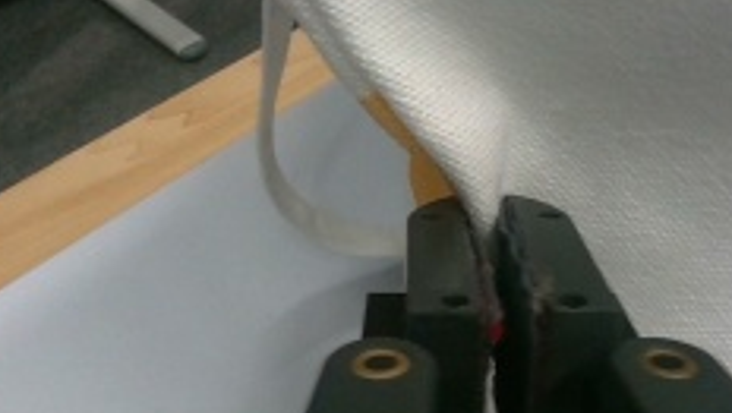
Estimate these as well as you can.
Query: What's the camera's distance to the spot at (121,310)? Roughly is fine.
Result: 30 cm
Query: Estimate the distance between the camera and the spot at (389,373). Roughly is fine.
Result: 7 cm
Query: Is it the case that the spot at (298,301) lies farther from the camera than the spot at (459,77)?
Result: yes
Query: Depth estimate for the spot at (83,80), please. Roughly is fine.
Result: 145 cm
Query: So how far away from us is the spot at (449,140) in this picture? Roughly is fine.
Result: 11 cm
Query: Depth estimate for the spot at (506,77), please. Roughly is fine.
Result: 11 cm
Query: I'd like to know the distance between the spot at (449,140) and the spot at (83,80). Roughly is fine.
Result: 149 cm
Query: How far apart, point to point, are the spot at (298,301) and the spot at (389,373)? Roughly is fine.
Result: 24 cm
